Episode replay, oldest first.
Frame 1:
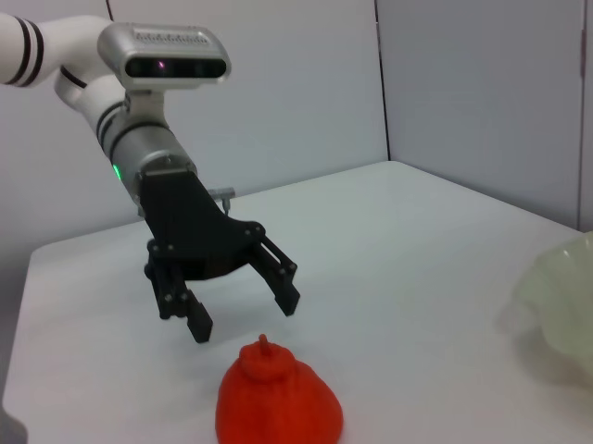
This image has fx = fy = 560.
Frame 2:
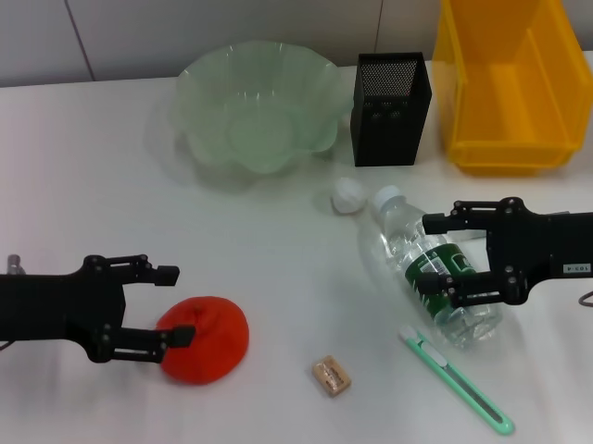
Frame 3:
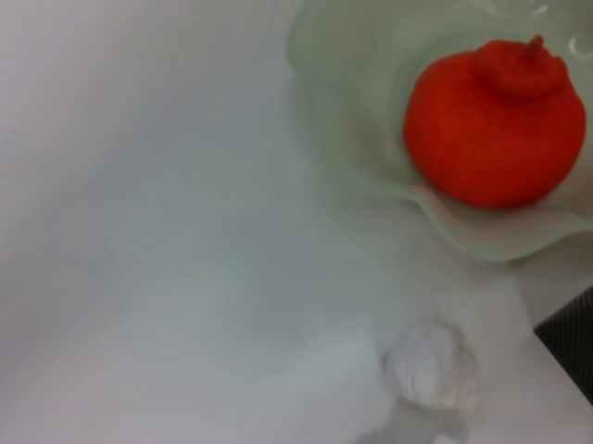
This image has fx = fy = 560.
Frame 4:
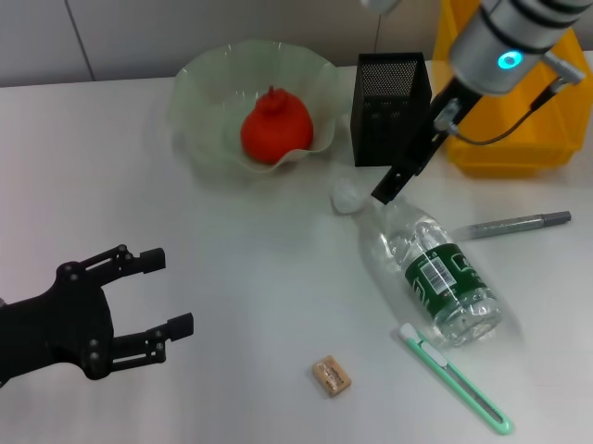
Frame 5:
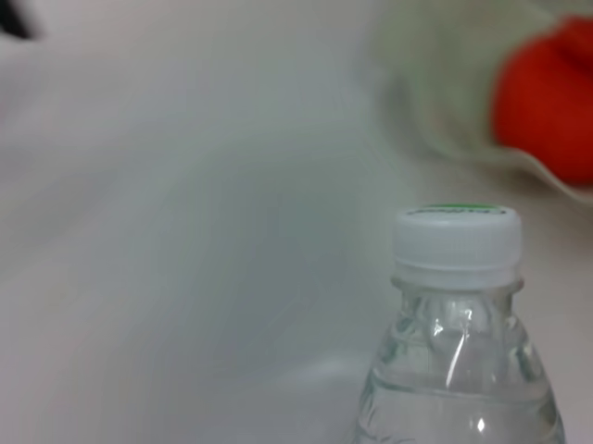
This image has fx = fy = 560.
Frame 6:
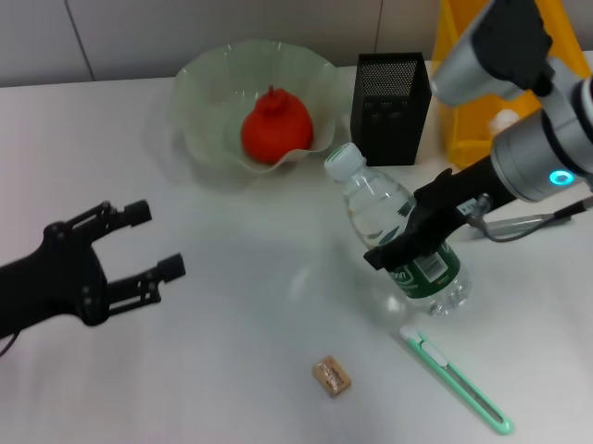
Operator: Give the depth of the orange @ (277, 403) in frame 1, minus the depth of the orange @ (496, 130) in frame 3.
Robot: 101 mm
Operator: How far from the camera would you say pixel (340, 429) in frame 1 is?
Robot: 384 mm
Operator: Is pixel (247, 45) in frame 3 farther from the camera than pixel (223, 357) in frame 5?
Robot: yes
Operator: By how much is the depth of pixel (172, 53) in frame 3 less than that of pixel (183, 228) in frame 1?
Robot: 61 mm
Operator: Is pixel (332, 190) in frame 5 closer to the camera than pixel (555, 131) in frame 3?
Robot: no
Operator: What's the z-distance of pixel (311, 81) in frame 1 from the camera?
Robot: 896 mm
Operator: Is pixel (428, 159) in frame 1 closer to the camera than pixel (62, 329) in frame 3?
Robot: no
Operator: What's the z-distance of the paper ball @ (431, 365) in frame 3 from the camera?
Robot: 283 mm
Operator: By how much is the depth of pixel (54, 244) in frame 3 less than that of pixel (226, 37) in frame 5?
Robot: 118 mm
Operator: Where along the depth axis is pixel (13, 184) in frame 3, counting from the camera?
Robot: 327 mm
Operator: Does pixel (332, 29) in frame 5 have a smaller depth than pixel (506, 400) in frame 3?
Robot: no
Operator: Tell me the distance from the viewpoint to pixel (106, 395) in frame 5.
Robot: 297 mm
